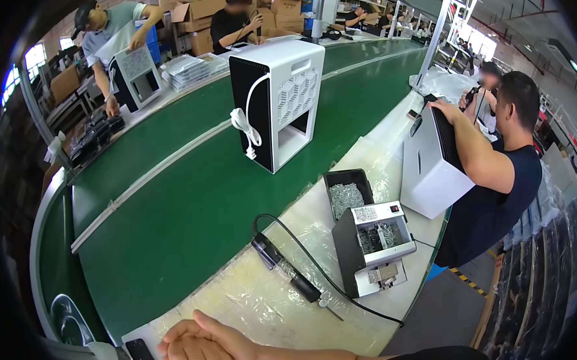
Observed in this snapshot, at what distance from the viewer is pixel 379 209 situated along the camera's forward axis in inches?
14.58

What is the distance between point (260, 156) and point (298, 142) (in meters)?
0.168

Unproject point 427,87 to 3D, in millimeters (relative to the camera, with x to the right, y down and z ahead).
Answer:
(889, -598, 954)

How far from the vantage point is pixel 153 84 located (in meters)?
0.850

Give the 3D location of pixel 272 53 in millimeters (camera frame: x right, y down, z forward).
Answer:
(-40, -289, 392)

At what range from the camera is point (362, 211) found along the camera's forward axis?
368 millimetres

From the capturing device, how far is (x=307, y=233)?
0.493 meters

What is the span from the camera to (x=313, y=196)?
549 millimetres

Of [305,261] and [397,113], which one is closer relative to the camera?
[305,261]

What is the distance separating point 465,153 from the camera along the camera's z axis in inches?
12.43

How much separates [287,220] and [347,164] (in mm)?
271

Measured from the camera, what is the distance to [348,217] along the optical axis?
379 mm

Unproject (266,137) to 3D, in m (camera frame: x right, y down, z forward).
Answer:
(-0.056, -0.106, 0.492)

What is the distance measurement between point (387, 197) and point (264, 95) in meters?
0.441

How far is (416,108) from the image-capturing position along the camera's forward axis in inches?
36.21

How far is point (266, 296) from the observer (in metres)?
0.391

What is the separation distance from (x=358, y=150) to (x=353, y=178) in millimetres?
146

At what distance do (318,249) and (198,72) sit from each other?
1.071 meters

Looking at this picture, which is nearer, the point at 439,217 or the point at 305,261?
the point at 305,261

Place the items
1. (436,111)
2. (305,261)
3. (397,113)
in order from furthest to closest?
1. (397,113)
2. (436,111)
3. (305,261)

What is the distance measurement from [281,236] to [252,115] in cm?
29.4

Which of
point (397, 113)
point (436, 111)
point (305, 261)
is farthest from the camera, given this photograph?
point (397, 113)
